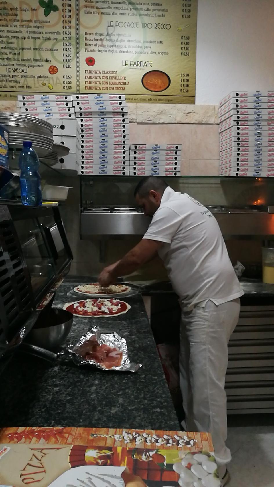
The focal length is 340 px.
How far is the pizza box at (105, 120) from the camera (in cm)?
260.5
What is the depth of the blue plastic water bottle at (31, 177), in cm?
142.6
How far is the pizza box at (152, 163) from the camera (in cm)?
265.2
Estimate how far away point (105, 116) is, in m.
2.604
